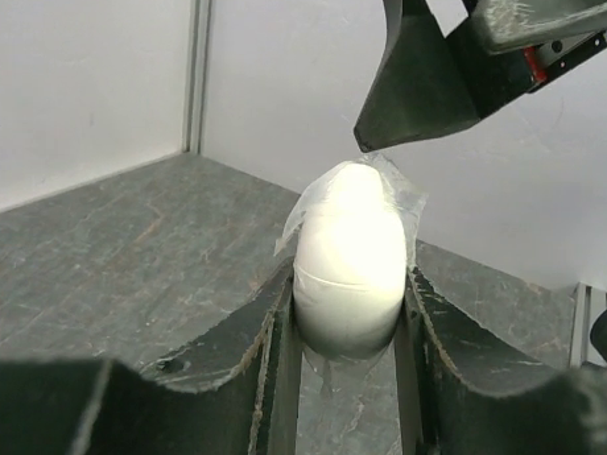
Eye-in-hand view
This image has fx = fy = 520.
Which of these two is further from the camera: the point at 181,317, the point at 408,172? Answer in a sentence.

The point at 408,172 is deeper.

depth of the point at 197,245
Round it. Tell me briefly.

Around 69 centimeters.

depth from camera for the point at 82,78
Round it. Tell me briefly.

Maybe 77 centimeters.

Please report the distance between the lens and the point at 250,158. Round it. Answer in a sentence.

That's 97 centimeters.

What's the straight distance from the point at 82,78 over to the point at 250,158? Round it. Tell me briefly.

Best guess: 31 centimeters.

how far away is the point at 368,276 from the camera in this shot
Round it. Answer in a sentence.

It's roughly 10 centimeters from the lens.

